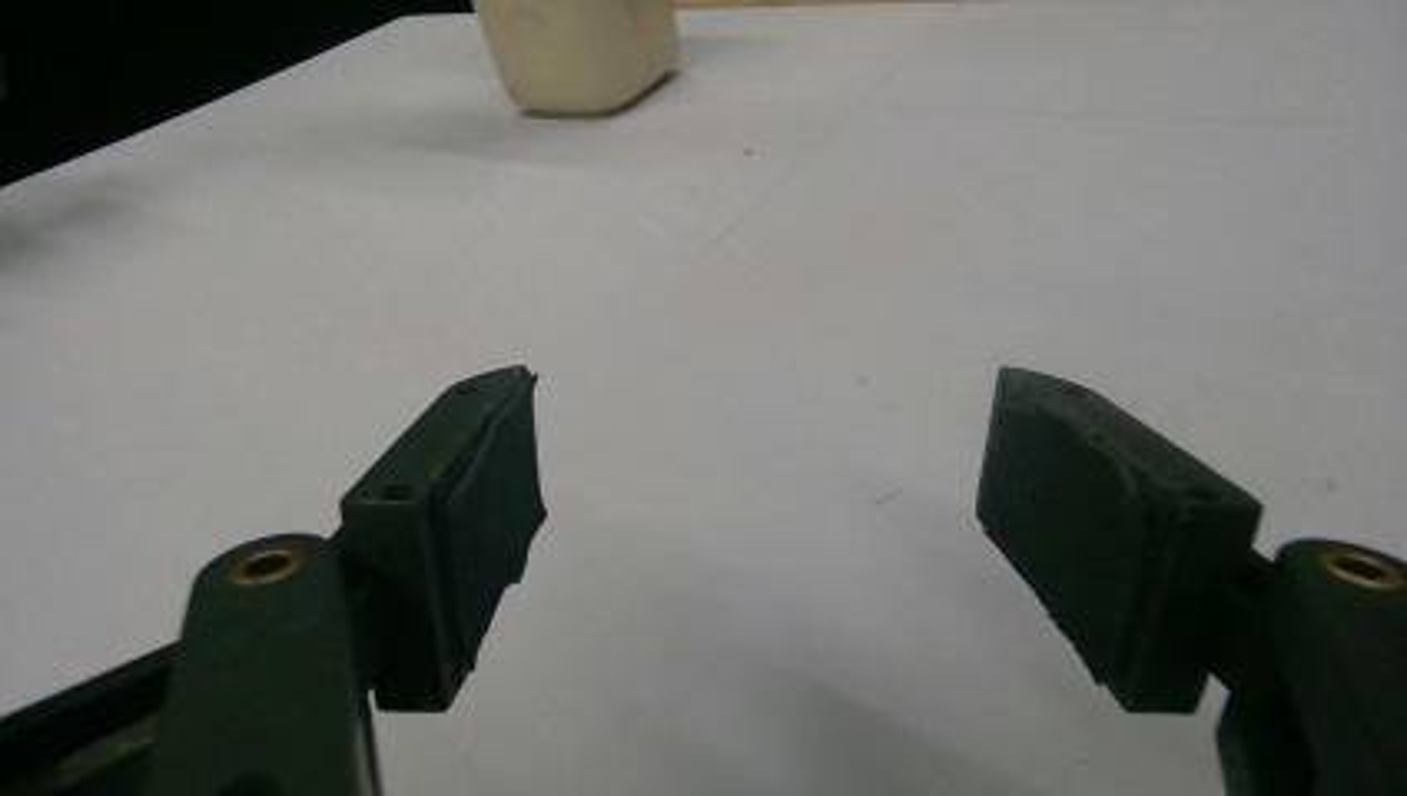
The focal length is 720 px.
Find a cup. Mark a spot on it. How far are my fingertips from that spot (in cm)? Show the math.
Where the fingertips would meet: pixel (759, 439), depth ≈ 11.2 cm
Cup: pixel (575, 54), depth ≈ 34.4 cm
Ahead = object depth - fingertip depth = 34.4 - 11.2 = 23.2 cm
Right of the fingertips ≈ -6.9 cm
Down from the fingertips ≈ -17.1 cm
Straight-line distance = √(ahead² + right² + down²) = √(23.2² + (-6.9)² + (-17.1)²) = 29.6 cm
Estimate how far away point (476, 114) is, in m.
0.411
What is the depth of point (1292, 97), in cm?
25.7
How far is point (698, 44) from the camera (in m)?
0.439
